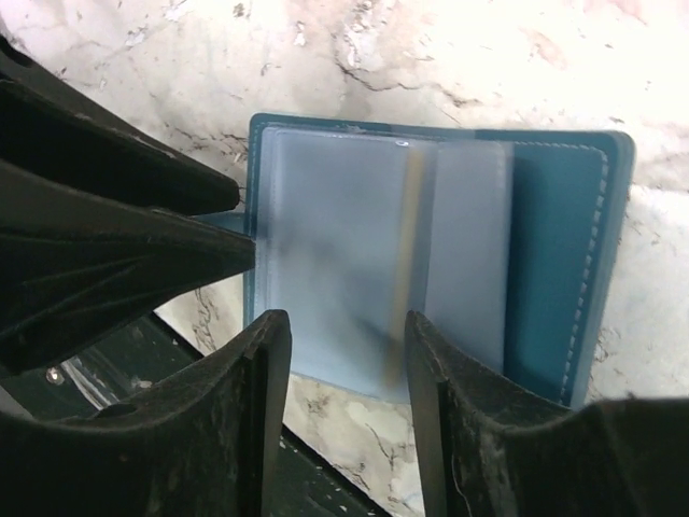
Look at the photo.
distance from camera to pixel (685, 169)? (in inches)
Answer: The camera is 5.1 inches from pixel (685, 169).
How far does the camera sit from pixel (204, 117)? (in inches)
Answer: 8.0 inches, roughly.
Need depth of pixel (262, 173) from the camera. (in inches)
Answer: Close to 7.1 inches.
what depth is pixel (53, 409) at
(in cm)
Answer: About 29.0 centimeters.
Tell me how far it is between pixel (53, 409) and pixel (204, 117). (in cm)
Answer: Estimated: 21.2 centimeters.
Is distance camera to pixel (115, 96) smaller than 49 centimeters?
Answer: Yes.
